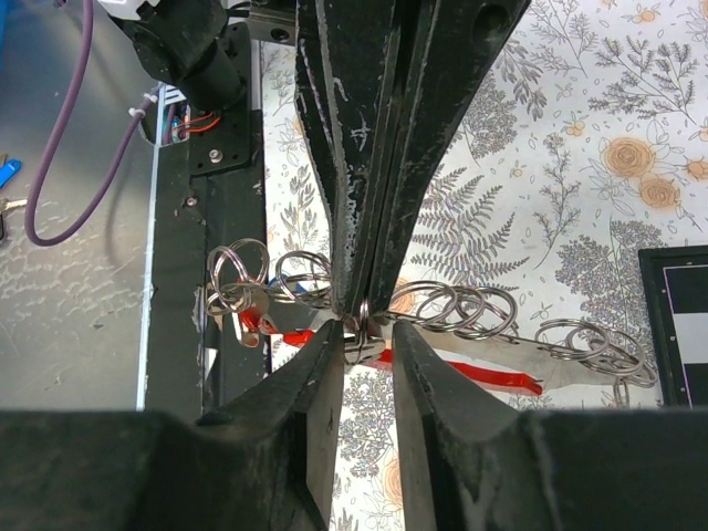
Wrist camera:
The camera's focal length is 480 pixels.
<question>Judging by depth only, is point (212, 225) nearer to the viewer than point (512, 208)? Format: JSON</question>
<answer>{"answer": false}</answer>
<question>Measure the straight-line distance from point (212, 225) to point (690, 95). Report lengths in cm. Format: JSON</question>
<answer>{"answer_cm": 45.9}</answer>
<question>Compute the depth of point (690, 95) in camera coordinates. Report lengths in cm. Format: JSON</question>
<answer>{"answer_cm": 40.9}</answer>
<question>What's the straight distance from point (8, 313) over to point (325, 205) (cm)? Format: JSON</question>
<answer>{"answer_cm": 51.2}</answer>
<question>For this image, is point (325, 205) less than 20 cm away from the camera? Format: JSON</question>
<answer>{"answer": true}</answer>
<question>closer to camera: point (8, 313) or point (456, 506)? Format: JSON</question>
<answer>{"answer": "point (456, 506)"}</answer>
